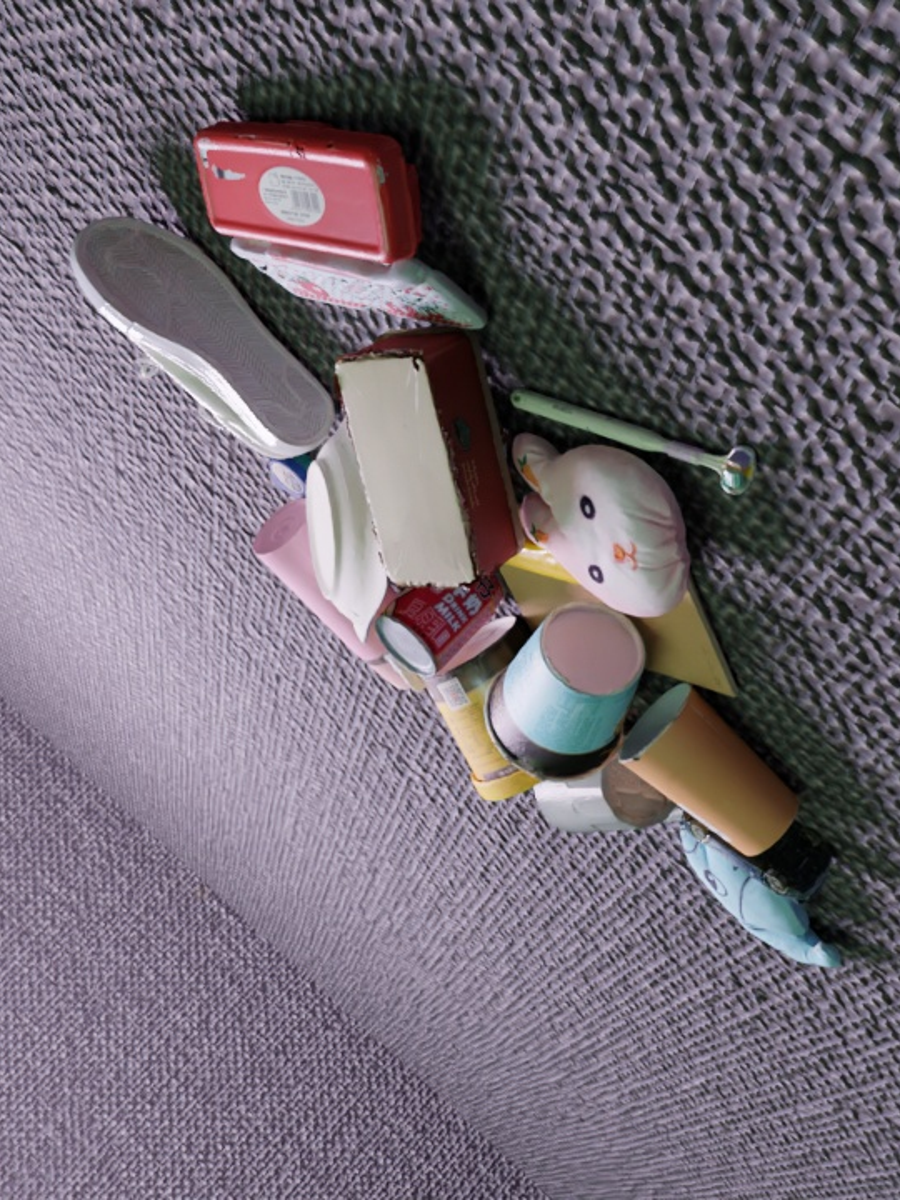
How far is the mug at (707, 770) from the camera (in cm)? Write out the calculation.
Edges: (643, 712), (786, 832)
True span ≈ 13.8 cm
Apparent span = sqrt((786 - 643)^2 + (832 - 712)^2) = 187 px
Focal length ≈ 1530 px
Depth = focal length * true span / apparent span = 1530 * 13.8 / 187 = 112.9 cm
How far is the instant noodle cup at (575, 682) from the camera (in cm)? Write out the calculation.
Edges: (629, 619), (516, 765)
True span ≈ 13.7 cm
Apparent span = sqrt((629 - 516)^2 + (765 - 619)^2) = 185 px
Depth = focal length * true span / apparent span = 1530 * 13.7 / 185 = 113.3 cm
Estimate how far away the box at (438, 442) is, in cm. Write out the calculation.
Edges: (397, 332), (465, 584)
True span ≈ 17.6 cm
Apparent span = sqrt((465 - 397)^2 + (584 - 332)^2) = 261 px
Depth = focal length * true span / apparent span = 1530 * 17.6 / 261 = 103.2 cm
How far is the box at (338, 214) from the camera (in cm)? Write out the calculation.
Edges: (195, 137), (485, 324)
True span ≈ 22.3 cm
Apparent span = sqrt((485 - 195)^2 + (324 - 137)^2) = 345 px
Depth = focal length * true span / apparent span = 1530 * 22.3 / 345 = 98.9 cm
